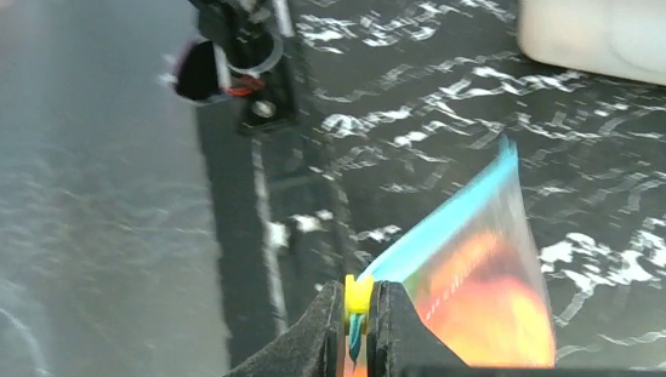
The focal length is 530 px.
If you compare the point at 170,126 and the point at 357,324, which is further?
the point at 170,126

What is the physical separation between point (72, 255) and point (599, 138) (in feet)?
1.79

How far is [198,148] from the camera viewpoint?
586mm

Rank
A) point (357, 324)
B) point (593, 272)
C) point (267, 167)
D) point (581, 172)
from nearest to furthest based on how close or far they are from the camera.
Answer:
point (357, 324)
point (593, 272)
point (581, 172)
point (267, 167)

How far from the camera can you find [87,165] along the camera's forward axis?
601 mm

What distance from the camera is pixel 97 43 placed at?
0.69 m

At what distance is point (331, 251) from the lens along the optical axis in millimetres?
505

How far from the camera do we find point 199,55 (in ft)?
2.12

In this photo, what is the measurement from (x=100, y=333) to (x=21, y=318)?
0.09 m

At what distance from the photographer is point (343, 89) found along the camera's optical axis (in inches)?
23.27

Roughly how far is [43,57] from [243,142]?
0.30 m

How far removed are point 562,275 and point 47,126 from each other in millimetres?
578

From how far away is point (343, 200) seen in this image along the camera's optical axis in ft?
1.73

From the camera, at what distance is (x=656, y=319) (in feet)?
1.38

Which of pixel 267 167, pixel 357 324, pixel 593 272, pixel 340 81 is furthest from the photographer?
pixel 340 81

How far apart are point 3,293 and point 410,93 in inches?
18.04

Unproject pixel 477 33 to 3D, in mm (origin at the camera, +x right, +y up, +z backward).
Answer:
(165, 176, -598)

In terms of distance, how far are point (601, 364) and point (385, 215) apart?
9.26 inches

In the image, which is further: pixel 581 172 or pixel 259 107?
pixel 259 107

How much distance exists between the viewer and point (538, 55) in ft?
1.79

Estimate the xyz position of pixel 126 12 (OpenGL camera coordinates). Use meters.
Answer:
(-0.254, 0.218, -0.705)

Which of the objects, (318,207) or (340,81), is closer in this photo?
(318,207)

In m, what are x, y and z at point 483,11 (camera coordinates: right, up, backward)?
(0.176, 0.205, -0.611)
